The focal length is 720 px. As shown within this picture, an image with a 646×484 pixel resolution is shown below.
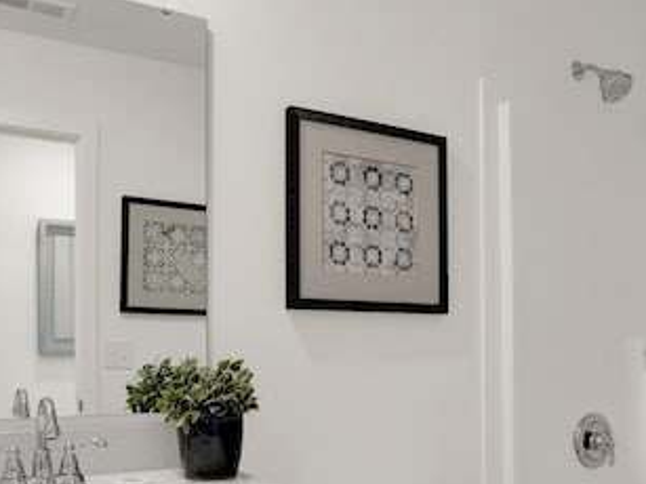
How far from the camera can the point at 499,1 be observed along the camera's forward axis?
2352 millimetres

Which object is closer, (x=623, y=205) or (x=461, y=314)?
(x=461, y=314)

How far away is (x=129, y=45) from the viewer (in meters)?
1.72

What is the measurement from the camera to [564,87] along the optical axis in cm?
249

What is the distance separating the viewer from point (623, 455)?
2482 millimetres

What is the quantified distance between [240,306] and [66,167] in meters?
0.51

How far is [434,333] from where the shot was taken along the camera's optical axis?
210 centimetres

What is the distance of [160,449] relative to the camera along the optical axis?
164 cm

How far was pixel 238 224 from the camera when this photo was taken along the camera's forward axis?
1.79 m

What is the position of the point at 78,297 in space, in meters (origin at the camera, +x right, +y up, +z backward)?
(-0.55, -0.13, -1.61)

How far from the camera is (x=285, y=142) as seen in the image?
1.88 m

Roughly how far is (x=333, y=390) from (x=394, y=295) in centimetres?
33

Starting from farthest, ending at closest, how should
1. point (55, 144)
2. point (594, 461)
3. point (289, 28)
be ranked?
point (594, 461)
point (289, 28)
point (55, 144)

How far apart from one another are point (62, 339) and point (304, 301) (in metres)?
0.59

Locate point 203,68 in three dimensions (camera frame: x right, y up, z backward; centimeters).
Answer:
(-29, 41, -178)

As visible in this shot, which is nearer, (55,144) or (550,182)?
(55,144)

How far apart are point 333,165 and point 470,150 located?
520 millimetres

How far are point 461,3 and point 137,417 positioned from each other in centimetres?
155

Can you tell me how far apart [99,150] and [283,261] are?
0.51m

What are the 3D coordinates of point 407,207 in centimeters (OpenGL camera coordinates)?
(24, 9, -207)

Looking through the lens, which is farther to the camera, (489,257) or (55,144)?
(489,257)

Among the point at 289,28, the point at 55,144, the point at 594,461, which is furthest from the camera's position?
the point at 594,461

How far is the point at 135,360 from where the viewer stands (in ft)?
5.40
